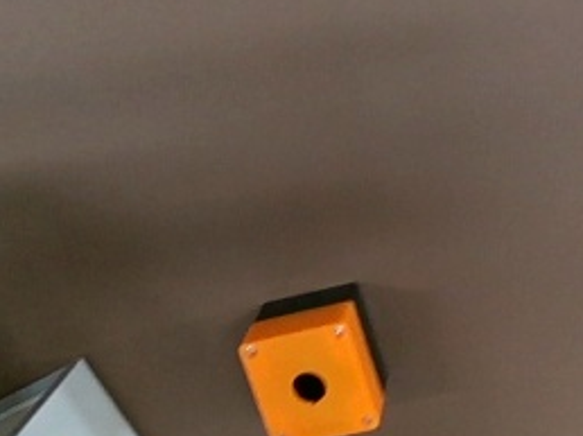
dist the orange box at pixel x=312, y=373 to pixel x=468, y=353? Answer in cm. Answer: 11.5
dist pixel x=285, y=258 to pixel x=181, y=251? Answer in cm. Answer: 7.3
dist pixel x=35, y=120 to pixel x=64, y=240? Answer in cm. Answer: 8.7
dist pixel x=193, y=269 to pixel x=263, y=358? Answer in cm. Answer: 9.4
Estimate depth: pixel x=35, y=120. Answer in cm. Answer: 62.3
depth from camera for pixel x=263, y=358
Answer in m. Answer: 0.578
